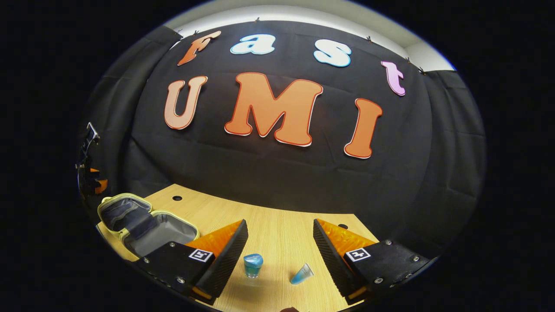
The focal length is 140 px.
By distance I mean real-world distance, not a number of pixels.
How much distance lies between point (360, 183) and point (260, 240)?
534 mm

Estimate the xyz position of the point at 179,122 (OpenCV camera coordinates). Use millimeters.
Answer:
(-503, -210, 548)

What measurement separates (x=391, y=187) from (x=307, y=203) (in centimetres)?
50.2

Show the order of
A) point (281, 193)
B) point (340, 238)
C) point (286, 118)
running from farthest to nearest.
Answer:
point (281, 193), point (286, 118), point (340, 238)

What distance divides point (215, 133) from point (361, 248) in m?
0.63

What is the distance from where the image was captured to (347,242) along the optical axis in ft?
0.28

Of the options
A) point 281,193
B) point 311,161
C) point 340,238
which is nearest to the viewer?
point 340,238

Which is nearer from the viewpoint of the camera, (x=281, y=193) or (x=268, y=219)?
(x=268, y=219)

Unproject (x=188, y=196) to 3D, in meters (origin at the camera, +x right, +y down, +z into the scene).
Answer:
(-0.476, 0.222, 0.592)

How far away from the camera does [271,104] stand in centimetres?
51.1

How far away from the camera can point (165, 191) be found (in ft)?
1.85

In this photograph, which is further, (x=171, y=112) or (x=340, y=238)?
(x=171, y=112)

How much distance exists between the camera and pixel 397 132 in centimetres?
50.7

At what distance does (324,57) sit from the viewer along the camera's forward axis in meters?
0.45

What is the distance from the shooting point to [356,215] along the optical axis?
0.65 metres

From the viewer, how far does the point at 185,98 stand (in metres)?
0.52

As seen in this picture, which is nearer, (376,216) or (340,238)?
(340,238)

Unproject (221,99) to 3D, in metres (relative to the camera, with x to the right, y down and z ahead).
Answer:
(-0.252, -0.299, 0.519)

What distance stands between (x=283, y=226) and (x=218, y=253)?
53.6cm

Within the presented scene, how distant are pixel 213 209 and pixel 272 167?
0.36m

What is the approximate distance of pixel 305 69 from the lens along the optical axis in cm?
47.6

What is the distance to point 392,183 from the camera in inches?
22.72

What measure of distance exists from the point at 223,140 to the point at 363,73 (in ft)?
2.46
